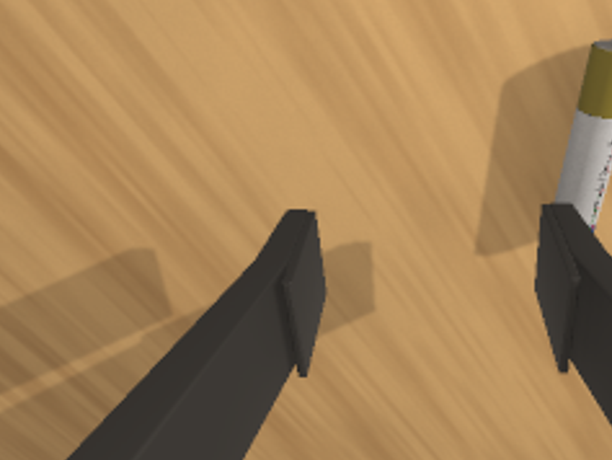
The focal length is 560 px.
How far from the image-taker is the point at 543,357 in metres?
0.155

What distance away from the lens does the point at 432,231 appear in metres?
0.140

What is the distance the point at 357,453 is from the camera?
7.48 inches

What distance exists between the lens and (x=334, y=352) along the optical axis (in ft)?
0.551

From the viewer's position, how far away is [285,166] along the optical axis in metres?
0.138

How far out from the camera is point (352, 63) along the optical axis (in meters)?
0.121

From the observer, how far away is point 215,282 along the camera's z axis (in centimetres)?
16.2

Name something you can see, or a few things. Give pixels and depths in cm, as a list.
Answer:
- battery (597, 125): 10.7 cm
